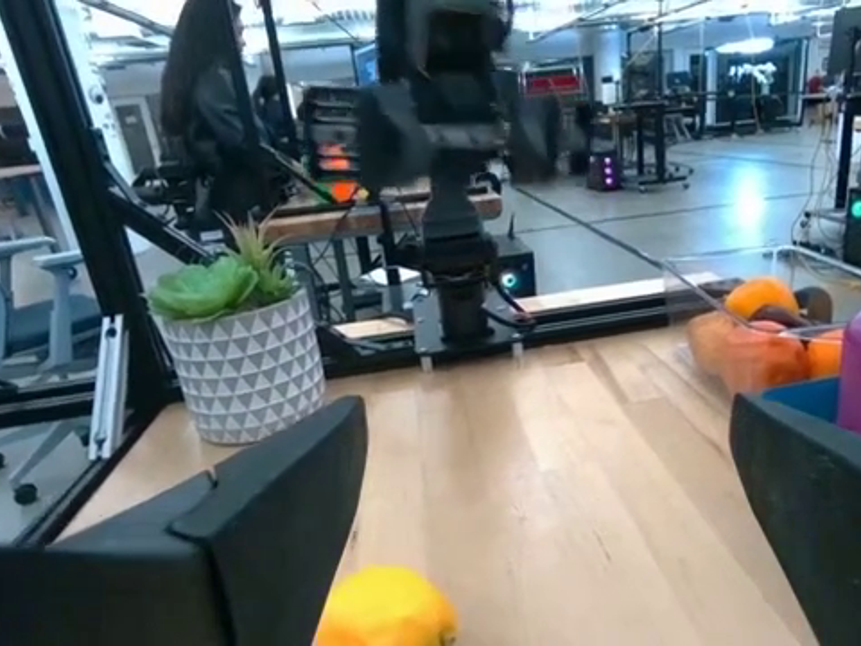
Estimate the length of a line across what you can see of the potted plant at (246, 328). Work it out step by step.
Real span ≈ 12.6 cm
Edges: (172, 356), (308, 306)
Span in pixels = √((308 − 172)² + (356 − 306)²) = 145 px
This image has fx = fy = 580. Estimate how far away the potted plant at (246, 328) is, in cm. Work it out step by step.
Depth = focal length × real span / span in pixels = 580 × 12.6 / 145 = 50.4 cm
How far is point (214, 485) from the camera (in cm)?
7.0
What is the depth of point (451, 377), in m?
0.64
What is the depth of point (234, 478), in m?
0.07
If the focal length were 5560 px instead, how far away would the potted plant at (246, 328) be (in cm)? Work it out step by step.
Depth = focal length × real span / span in pixels = 5560 × 12.6 / 145 = 483.1 cm
